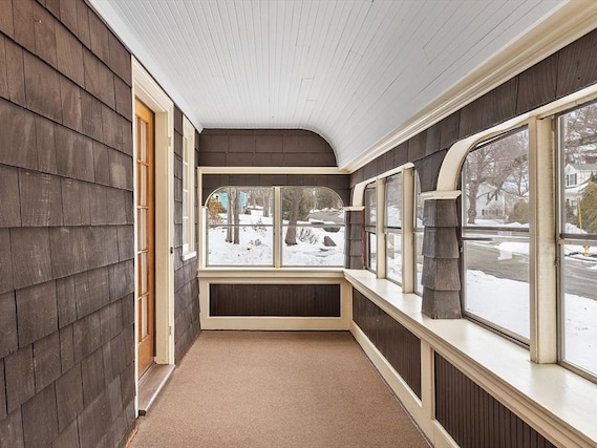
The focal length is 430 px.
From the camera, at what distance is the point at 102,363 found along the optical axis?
7.40 ft

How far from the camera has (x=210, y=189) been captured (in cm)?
570

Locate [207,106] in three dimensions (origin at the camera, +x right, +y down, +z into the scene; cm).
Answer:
(-97, -125, 458)

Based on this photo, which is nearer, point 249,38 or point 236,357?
point 249,38

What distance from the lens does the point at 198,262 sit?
5506mm

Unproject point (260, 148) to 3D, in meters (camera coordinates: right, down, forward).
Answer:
(-0.50, -1.00, 5.69)

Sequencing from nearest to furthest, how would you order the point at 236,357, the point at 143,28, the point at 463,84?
the point at 463,84 → the point at 143,28 → the point at 236,357

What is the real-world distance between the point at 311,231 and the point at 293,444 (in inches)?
134

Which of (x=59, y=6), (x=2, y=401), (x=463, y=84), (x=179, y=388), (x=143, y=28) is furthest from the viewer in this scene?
(x=179, y=388)

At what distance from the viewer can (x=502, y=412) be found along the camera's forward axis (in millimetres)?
1938

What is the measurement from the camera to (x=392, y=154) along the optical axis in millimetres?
3897

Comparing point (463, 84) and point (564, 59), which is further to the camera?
point (463, 84)

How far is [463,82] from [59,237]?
203cm

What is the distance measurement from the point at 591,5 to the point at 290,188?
4.64 meters

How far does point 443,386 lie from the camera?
8.58 feet

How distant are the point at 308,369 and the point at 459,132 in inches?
104

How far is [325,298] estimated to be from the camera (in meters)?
5.64

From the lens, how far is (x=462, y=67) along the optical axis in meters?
2.09

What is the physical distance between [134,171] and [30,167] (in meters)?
1.18

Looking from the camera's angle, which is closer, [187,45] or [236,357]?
[187,45]

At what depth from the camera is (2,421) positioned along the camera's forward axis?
4.68 ft

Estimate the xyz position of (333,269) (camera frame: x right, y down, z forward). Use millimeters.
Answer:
(460, 602, 5753)

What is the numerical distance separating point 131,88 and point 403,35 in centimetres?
168
